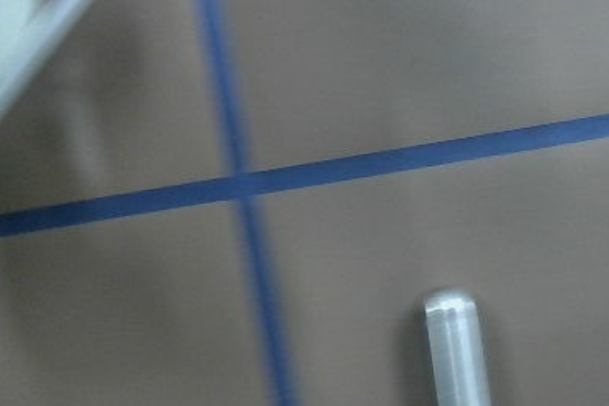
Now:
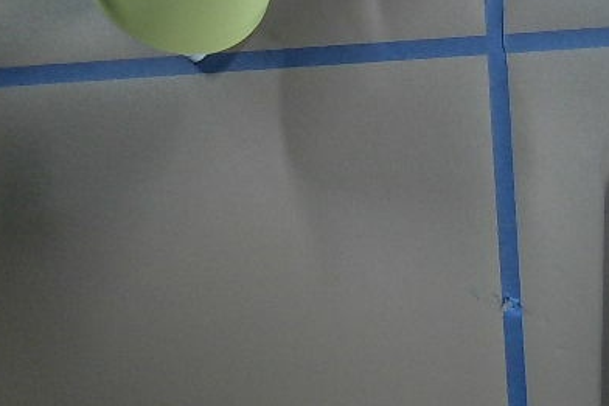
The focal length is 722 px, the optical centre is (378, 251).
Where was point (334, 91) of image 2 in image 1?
[61, 260]
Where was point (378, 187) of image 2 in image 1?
[125, 368]
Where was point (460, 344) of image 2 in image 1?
out of view
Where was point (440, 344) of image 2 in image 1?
out of view
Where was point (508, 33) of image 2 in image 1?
[259, 170]
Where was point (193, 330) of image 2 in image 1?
out of view
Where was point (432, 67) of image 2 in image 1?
[173, 221]
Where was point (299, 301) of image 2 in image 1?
out of view
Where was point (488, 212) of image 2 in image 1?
[258, 384]
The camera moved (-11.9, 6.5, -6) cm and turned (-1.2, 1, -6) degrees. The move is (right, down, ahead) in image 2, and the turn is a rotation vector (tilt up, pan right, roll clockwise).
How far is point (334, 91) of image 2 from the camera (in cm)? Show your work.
Match in image 1: (61, 260)
Lens distortion: small
Without the rotation = (61, 260) rotated by (1.2, -1, 6) degrees = (47, 211)
Parallax in x = 47 − 334 = -287 px
Pixels from centre = 47 − 378 = -331 px
Depth = (focal length × move right − pixels from centre × move ahead) / parallax = (722 × (-11.9) − (-331) × (-6)) / (-287) = (-8591.8 − 1986) / (-287) = -10577.8 / (-287) = 36.9 cm
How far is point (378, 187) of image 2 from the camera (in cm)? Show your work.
Match in image 1: (125, 368)
Lens distortion: small
Without the rotation = (125, 368) rotated by (1.2, -1, 6) degrees = (101, 325)
Parallax in x = 101 − 378 = -277 px
Pixels from centre = 101 − 378 = -277 px
Depth = (focal length × move right − pixels from centre × move ahead) / parallax = (722 × (-11.9) − (-277) × (-6)) / (-277) = (-8591.8 − 1662) / (-277) = -10253.8 / (-277) = 37.0 cm
